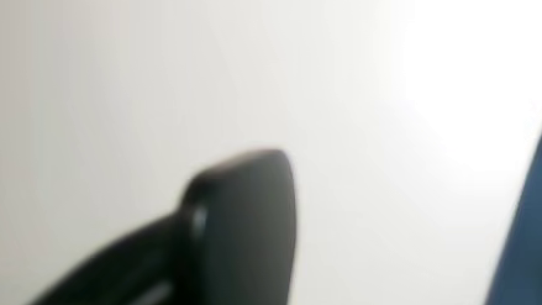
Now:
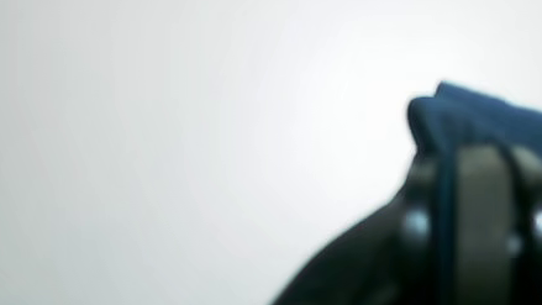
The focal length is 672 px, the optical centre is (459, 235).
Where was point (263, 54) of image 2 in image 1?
out of view
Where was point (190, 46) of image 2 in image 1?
out of view
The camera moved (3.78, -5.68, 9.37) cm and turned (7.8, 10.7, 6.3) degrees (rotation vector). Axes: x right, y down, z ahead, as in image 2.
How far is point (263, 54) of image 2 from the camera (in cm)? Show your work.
Same point in image 1: out of view, so can't triangulate
Depth by eye ≈ 16.3 cm
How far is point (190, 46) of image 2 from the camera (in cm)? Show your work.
Same point in image 1: out of view, so can't triangulate
Depth by eye ≈ 16.2 cm
